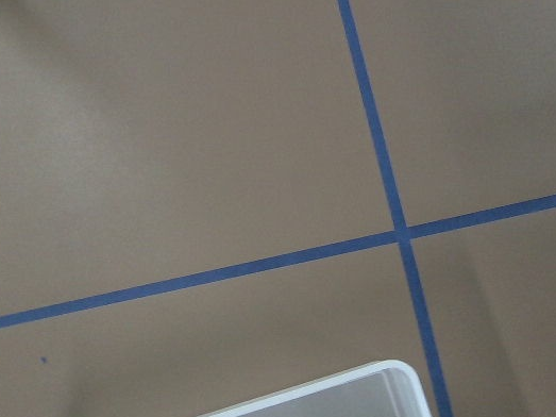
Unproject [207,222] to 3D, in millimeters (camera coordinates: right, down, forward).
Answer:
(-59, 12, 414)

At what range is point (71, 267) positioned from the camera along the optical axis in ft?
1.379

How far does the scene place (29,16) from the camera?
0.462 metres

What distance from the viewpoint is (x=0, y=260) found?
428mm

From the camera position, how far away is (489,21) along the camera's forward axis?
1.355ft

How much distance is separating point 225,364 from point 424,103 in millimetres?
266

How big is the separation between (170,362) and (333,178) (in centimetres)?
19.9

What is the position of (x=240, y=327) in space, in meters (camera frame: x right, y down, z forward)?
(-0.030, 0.095, 0.398)

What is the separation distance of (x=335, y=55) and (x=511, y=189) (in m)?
0.181

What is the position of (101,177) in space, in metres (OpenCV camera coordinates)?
(-0.154, -0.027, 0.430)

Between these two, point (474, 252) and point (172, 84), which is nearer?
point (474, 252)

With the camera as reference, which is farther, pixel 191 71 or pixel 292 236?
pixel 191 71

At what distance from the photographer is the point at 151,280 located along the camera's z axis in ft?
1.350

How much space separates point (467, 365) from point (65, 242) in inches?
13.45

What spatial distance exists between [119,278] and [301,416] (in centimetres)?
18.5

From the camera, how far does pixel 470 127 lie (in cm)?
40.2

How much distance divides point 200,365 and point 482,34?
35.7cm

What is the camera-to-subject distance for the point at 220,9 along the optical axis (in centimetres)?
44.2

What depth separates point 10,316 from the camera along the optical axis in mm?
420

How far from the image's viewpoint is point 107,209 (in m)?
0.425

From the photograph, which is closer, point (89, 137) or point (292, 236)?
point (292, 236)
